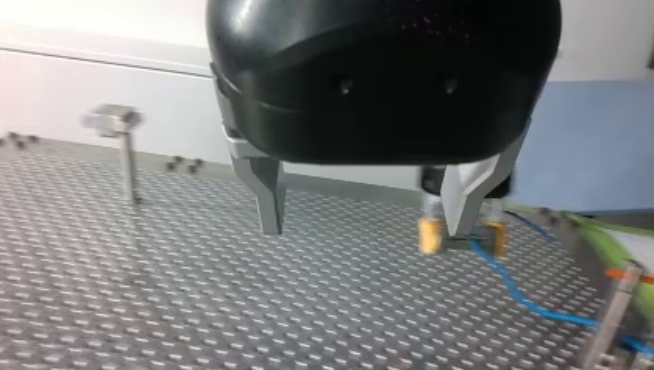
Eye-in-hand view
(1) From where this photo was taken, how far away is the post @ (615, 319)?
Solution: 8.4 inches
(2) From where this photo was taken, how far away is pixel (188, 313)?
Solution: 15.4 inches
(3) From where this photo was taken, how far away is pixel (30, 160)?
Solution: 24.7 inches
